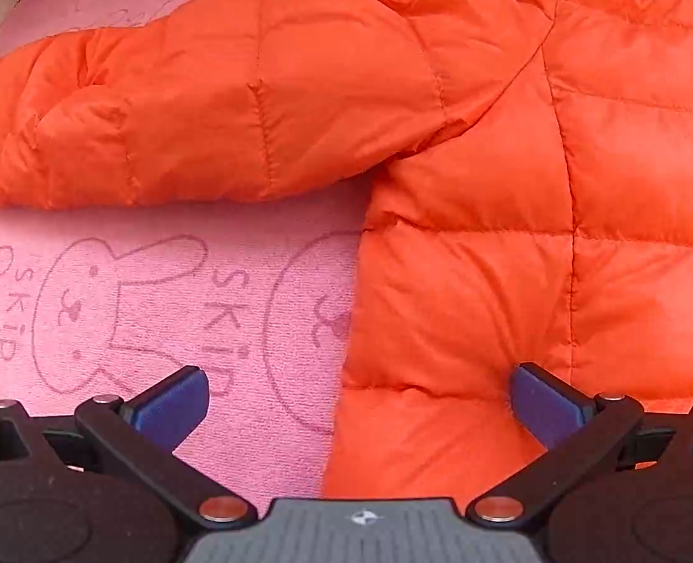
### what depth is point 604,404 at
The depth is 9.4cm.

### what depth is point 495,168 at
The depth is 15.4cm.

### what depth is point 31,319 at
The depth is 20.4cm.

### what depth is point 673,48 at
The depth is 14.9cm.

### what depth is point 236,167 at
The depth is 16.9cm.

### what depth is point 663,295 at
The depth is 13.3cm.

